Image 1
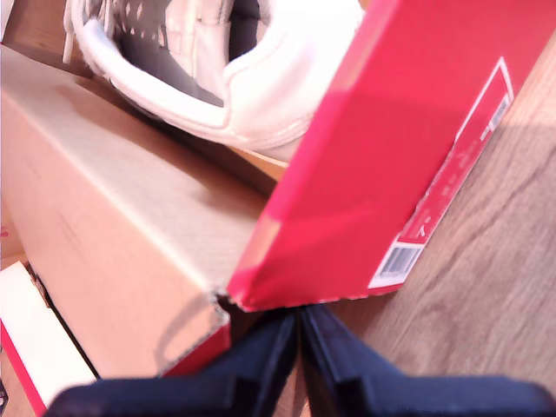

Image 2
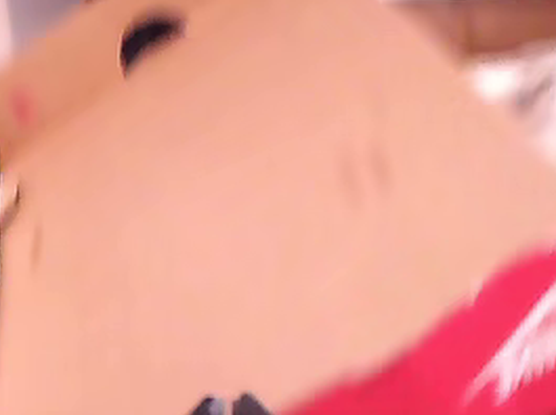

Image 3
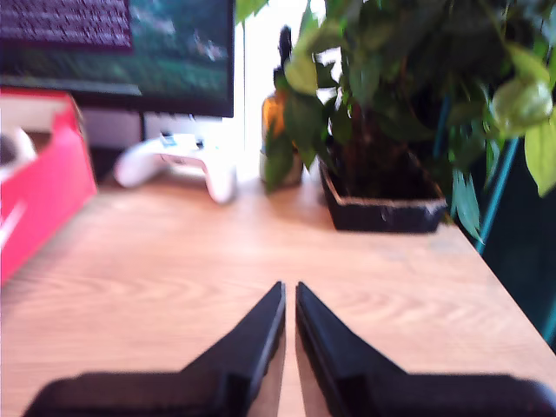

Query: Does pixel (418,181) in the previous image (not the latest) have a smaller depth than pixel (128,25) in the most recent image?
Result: yes
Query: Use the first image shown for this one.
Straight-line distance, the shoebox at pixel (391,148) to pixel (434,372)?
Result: ~11.6 cm
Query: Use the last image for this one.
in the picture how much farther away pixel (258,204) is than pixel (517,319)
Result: ~15.5 cm
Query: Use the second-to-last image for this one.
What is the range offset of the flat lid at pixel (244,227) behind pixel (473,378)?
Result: ~10.5 cm
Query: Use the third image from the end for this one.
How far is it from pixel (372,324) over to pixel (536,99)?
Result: ~11.8 cm
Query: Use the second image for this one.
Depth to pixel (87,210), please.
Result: ~37.2 cm
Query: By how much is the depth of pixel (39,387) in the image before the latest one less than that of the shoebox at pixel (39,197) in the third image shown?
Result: 6.5 cm
